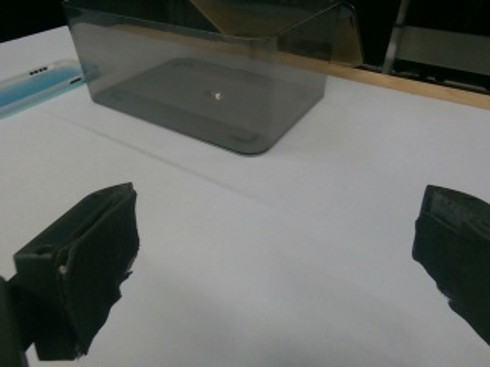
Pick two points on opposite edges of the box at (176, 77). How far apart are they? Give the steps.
Real span ≈ 24.7 cm
Edge pixels: (86, 77), (325, 77)
Span in the image = 325 - 86 = 239 px
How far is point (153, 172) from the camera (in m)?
0.270
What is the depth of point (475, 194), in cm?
25.1
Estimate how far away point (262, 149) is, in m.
0.284
